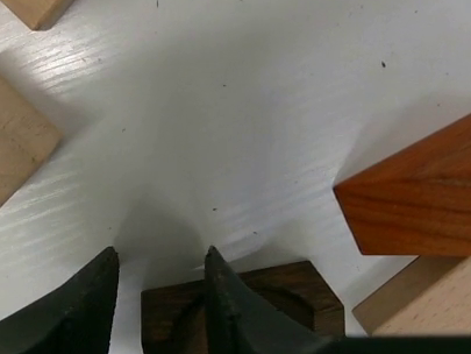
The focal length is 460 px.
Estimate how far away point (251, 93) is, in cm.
13.5
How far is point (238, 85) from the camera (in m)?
0.134
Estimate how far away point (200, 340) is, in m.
0.149
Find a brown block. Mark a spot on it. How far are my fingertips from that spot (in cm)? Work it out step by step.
Where the fingertips would meet: pixel (158, 254), depth ~ 14.9 cm
Brown block: pixel (439, 198), depth ~ 12.8 cm
Ahead = object depth - fingertip depth = 12.8 - 14.9 = -2.1 cm
Right of the fingertips ~ 8.0 cm
Down from the fingertips ~ -1.8 cm
Distance = sqrt(ahead**2 + right**2 + down**2) = sqrt((-2.1)**2 + 8.0**2 + (-1.8)**2) = 8.5 cm
